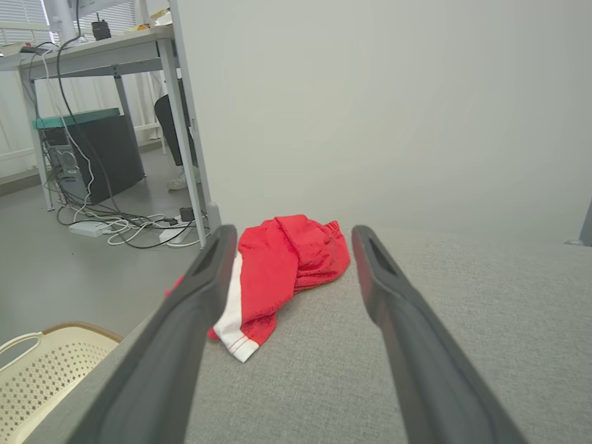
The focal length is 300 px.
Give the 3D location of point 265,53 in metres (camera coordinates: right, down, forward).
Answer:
(-0.073, -0.413, 0.728)

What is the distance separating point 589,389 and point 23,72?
7.095 ft

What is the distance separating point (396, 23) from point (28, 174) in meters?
2.955

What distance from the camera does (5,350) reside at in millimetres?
582

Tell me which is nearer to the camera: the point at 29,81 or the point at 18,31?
the point at 29,81

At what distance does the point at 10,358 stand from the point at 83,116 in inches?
58.31

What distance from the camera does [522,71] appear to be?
1.795 feet

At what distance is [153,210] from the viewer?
1647mm

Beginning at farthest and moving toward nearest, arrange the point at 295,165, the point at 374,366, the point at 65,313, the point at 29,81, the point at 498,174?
the point at 29,81, the point at 65,313, the point at 295,165, the point at 498,174, the point at 374,366

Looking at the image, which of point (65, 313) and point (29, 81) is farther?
point (29, 81)

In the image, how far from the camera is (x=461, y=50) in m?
0.574

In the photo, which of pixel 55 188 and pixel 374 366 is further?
pixel 55 188

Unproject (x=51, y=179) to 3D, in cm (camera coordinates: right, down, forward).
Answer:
(-143.7, -25.2, 177.0)

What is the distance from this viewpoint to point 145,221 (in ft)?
4.834

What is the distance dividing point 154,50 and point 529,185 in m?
1.162

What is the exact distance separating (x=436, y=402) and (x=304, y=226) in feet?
1.119

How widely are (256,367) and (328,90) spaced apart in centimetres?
63.4

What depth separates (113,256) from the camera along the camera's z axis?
1254mm

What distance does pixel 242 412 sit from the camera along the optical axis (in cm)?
22.9

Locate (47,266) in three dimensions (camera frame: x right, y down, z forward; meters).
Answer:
(-1.012, 0.183, 1.235)

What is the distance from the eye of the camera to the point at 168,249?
4.113ft

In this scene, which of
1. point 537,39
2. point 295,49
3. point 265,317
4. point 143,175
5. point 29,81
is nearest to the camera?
point 265,317

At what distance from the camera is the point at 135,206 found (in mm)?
1715
